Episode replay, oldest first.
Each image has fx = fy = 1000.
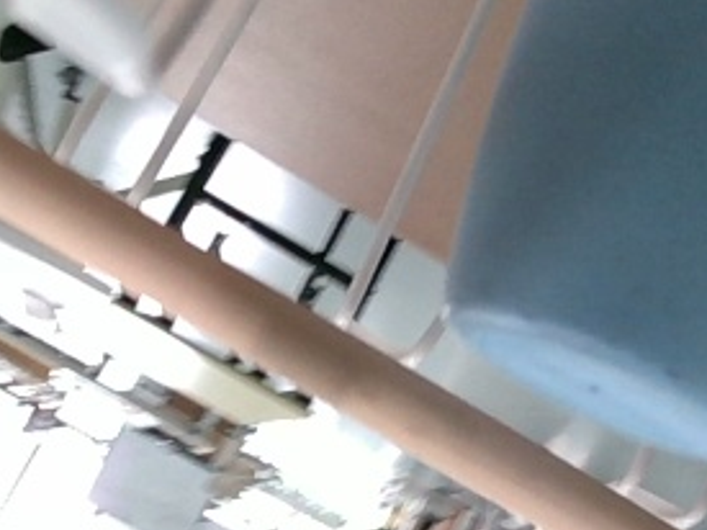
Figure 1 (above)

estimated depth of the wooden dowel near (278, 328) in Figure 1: 173 millimetres.
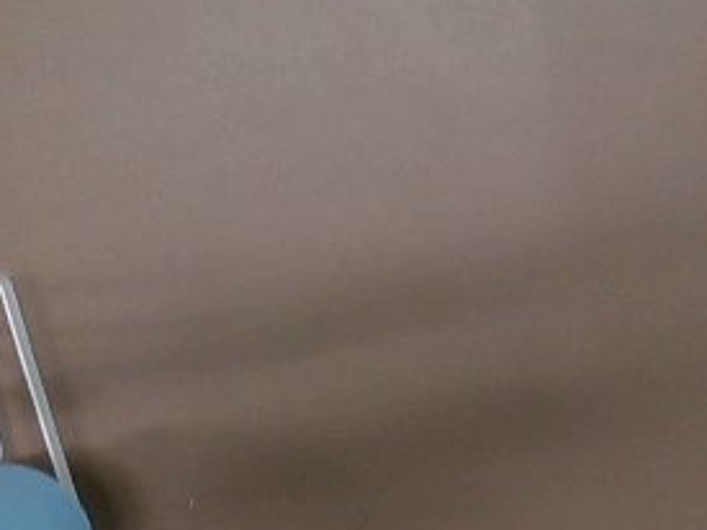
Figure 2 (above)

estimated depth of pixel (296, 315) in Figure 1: 176 millimetres.
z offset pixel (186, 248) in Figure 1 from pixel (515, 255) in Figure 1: 35 millimetres.
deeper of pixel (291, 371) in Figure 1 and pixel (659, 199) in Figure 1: Pixel (291, 371) in Figure 1.
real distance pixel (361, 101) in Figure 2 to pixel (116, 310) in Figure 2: 165 millimetres.
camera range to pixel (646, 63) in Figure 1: 137 millimetres.
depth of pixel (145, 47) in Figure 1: 131 millimetres.
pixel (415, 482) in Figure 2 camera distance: 526 millimetres.
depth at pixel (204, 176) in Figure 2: 509 millimetres.
